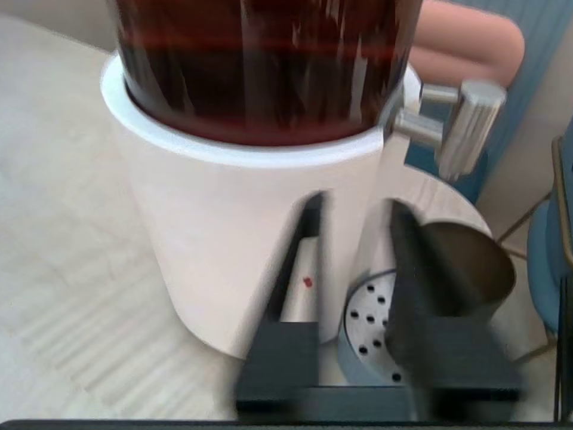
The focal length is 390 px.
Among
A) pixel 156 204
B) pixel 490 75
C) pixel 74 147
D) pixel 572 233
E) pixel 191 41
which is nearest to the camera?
pixel 191 41

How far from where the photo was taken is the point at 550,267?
0.850 meters

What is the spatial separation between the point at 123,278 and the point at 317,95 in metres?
0.342

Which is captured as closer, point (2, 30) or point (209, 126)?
point (209, 126)

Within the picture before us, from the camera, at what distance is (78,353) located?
15.17 inches

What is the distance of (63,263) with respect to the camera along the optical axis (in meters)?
0.462

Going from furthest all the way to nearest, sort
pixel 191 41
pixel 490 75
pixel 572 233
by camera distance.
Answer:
pixel 490 75 > pixel 572 233 > pixel 191 41

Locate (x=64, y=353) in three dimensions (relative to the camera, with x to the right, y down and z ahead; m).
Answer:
(-0.208, 0.130, 0.384)

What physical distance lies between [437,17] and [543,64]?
31.8 centimetres

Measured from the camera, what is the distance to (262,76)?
7.29 inches

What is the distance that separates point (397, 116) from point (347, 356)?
21.6 cm

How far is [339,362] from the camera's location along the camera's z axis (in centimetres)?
36.1

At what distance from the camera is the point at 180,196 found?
23.1cm

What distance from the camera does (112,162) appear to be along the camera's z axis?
582 mm

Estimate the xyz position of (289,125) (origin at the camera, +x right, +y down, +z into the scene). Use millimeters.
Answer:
(2, -46, 205)

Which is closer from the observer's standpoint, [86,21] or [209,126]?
[209,126]

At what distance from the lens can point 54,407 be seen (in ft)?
1.147

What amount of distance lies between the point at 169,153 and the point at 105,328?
0.879ft

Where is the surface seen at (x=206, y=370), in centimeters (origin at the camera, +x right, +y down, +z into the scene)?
(-7.4, 14.5, 37.1)

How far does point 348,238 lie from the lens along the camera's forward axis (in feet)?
0.854

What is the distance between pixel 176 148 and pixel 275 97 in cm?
5.9

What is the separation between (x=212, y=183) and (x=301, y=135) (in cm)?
5.4

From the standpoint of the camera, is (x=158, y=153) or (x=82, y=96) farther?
(x=82, y=96)
